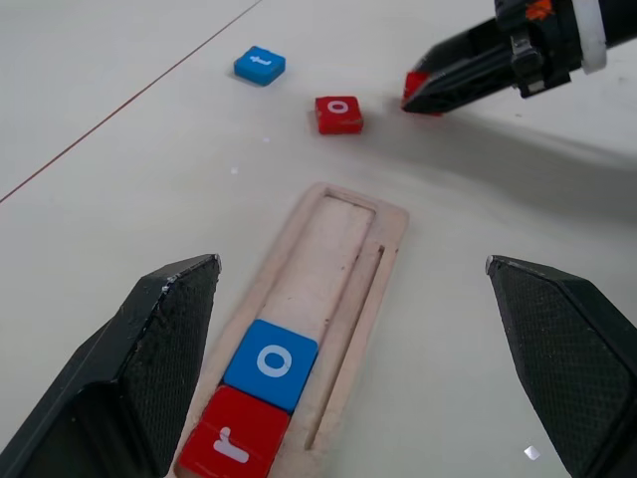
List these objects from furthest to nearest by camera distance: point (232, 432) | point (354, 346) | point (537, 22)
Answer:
1. point (537, 22)
2. point (354, 346)
3. point (232, 432)

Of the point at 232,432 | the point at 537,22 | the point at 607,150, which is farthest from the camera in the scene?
the point at 607,150

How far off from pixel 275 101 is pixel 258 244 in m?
0.124

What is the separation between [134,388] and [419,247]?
17.1 cm

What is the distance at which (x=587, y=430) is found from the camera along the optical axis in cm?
6.5

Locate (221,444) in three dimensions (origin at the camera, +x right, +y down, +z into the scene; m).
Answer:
(-0.036, 0.074, 0.141)

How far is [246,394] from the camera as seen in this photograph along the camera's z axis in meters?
0.153

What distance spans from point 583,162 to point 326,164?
178 mm

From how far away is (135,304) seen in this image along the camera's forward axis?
2.75 inches

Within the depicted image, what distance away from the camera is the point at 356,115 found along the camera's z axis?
0.853 ft

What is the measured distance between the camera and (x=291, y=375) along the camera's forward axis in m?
0.159

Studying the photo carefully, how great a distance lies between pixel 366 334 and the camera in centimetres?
17.6

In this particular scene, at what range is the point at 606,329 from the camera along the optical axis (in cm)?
6.4

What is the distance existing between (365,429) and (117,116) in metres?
0.233

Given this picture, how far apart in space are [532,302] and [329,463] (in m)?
0.103

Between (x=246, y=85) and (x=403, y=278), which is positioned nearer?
(x=403, y=278)

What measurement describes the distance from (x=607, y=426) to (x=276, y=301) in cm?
13.7

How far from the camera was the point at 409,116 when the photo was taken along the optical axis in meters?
0.273

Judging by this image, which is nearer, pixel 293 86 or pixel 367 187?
pixel 367 187

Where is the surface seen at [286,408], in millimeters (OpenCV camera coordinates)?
(-13, 65, 151)

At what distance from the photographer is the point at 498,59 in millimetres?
224

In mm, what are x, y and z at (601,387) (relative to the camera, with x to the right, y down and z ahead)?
(45, 24, 63)

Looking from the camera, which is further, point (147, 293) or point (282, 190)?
point (282, 190)
